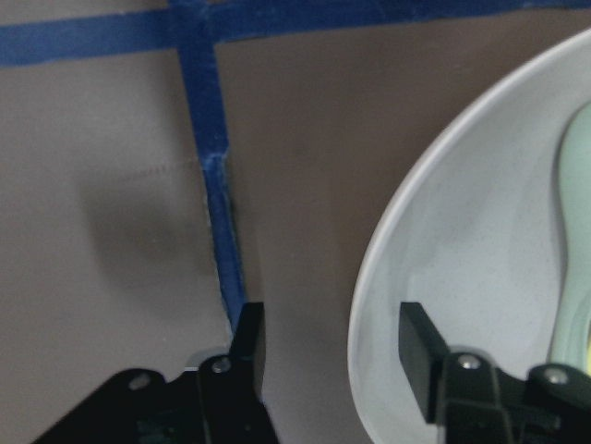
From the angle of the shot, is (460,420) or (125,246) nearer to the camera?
(460,420)

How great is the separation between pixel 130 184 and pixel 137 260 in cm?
2.7

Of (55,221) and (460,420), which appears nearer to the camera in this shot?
(460,420)

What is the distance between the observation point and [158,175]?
13.5cm

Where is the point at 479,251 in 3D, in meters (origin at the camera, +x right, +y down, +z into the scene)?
(0.068, 0.012, 0.165)

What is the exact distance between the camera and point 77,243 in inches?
5.44

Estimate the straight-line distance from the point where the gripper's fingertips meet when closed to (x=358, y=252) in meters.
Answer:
0.03

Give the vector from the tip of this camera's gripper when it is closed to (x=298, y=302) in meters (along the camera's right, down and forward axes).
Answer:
(-0.013, -0.008, 0.005)

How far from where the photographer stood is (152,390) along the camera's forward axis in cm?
10.0

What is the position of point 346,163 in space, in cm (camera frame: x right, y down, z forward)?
(1.5, -1.9, 14.6)

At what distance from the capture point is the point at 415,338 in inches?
5.15

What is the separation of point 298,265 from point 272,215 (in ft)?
0.07

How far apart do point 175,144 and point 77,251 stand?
0.157ft

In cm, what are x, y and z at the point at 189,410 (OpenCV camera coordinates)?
(-2.6, 4.4, 10.0)

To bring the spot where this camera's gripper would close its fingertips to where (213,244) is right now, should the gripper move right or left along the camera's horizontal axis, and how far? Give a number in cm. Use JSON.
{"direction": "left", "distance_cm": 4.2}

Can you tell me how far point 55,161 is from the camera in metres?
0.13

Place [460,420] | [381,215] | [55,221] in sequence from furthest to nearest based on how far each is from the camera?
1. [381,215]
2. [55,221]
3. [460,420]

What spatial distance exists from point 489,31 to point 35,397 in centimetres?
20.3

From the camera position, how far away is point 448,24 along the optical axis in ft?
0.44

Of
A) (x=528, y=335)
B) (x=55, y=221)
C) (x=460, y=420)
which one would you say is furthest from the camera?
(x=528, y=335)

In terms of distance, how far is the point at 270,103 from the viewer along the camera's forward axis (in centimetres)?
13.4

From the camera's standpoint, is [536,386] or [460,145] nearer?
[536,386]

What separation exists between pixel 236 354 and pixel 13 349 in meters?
0.09

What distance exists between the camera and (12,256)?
13.5cm

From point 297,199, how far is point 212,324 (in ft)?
0.19

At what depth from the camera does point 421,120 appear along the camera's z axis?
0.15m

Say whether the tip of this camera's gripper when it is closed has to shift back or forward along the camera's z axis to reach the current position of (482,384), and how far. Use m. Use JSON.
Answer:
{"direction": "back", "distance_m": 0.059}
